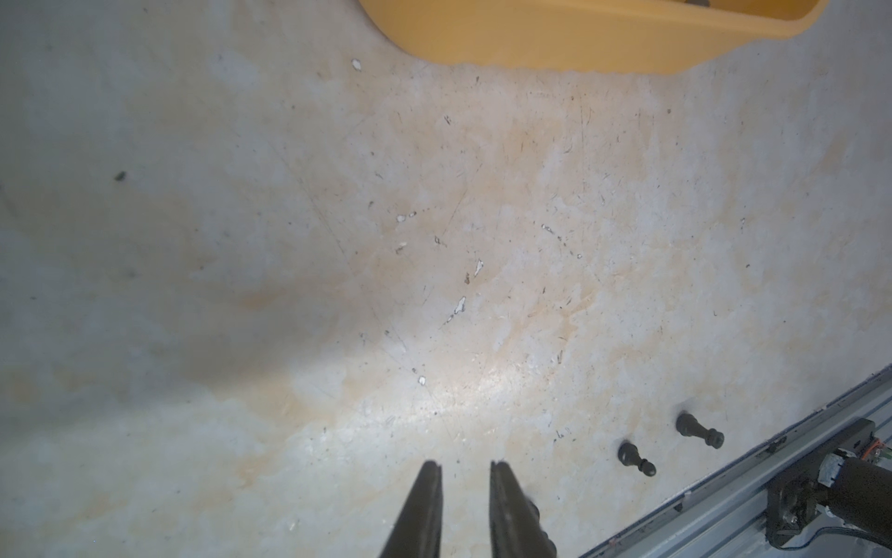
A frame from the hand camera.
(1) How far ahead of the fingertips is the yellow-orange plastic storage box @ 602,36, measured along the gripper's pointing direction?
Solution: ~93 mm.
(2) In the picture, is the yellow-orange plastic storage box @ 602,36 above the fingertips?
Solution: Yes.
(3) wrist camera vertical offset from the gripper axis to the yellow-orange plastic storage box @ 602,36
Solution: Up 117 mm.
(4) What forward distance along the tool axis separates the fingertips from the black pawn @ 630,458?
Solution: ~87 mm.
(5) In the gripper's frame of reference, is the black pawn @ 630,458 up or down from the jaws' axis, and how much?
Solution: Down 113 mm.
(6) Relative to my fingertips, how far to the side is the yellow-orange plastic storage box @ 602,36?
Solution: Right 60 mm.
